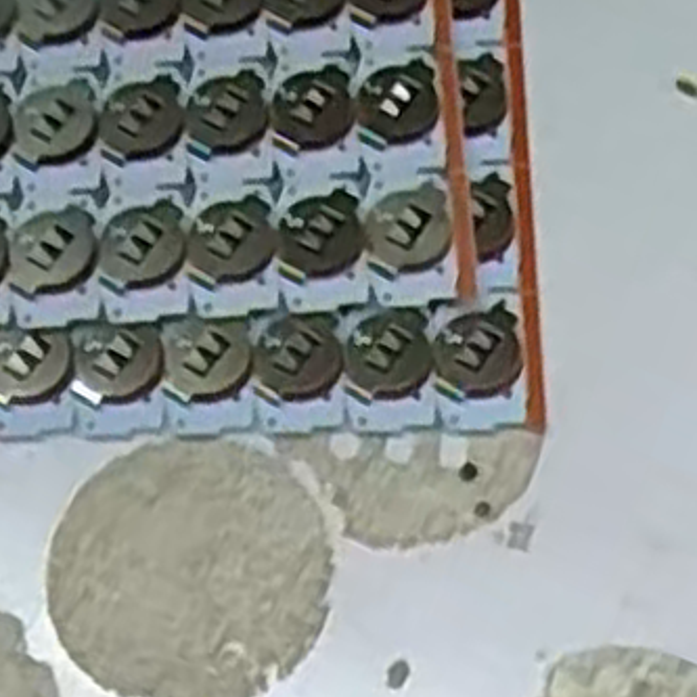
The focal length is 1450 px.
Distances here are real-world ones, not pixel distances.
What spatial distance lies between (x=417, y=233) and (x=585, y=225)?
0.125 ft

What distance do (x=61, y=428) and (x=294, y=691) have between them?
0.233 ft

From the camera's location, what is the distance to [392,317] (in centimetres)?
29.6

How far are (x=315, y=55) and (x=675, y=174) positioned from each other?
3.23 inches

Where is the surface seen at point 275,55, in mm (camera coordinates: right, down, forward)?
(-16, -64, 318)

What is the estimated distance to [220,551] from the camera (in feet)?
0.932

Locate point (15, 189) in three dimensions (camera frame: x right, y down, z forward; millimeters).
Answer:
(-70, -34, 305)

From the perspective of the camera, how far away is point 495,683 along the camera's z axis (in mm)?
272

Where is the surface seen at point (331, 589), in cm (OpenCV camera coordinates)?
(-0.3, 4.7, 28.2)

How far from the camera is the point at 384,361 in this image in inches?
11.55

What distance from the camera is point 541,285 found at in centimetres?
30.3

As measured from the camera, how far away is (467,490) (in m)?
0.288

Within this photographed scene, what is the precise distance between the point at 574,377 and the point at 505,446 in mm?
21

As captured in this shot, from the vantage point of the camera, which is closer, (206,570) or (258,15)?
(206,570)

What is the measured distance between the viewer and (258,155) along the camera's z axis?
0.308 metres

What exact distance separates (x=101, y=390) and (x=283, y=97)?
0.074 meters

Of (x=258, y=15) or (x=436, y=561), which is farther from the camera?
(x=258, y=15)

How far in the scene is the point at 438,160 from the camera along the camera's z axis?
12.18 inches

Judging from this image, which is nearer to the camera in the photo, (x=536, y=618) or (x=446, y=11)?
(x=536, y=618)

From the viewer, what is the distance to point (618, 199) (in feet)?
1.022

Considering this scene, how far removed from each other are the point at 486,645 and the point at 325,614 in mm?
32
